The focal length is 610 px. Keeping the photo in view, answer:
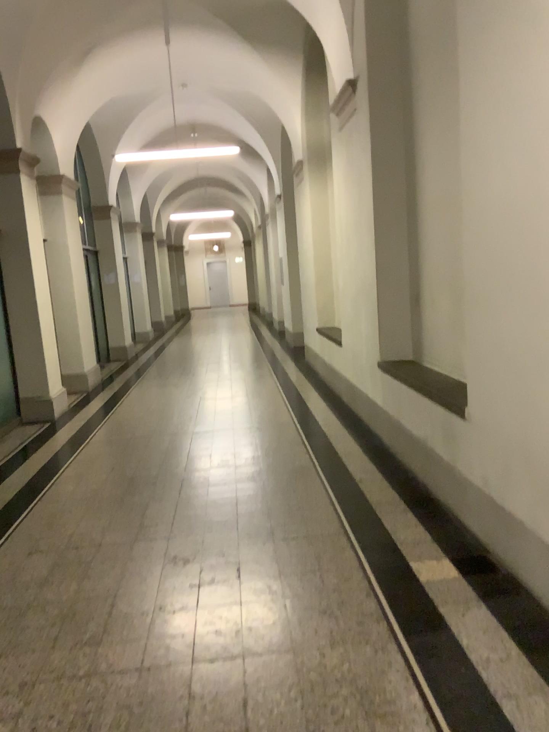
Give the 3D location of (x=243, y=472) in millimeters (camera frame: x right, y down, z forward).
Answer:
(-231, 870, 4637)

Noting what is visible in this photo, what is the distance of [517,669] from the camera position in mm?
2180

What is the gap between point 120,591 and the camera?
116 inches

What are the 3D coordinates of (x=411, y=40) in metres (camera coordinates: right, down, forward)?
(0.99, -2.27, 4.34)

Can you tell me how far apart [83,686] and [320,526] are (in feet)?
5.35

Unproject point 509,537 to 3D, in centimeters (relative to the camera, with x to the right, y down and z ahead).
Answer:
(110, 84, 282)

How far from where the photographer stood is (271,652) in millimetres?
2383

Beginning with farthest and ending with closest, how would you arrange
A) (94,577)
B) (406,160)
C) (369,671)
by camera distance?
1. (406,160)
2. (94,577)
3. (369,671)

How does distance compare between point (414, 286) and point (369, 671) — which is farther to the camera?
point (414, 286)

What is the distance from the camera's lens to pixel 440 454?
3.77 meters

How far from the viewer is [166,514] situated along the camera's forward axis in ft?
12.7

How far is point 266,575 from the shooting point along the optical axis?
301 cm

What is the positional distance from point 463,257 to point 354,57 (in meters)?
2.66

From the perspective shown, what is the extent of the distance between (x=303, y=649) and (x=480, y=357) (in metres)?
1.54

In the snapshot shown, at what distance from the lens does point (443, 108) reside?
12.7ft

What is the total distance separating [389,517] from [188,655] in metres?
1.59

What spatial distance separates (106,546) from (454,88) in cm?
325

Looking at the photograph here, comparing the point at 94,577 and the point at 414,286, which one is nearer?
the point at 94,577

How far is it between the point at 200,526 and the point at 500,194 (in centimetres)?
246

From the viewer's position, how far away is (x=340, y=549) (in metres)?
3.24

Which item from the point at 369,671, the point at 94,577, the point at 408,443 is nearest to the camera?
the point at 369,671

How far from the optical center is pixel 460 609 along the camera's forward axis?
2.57 metres
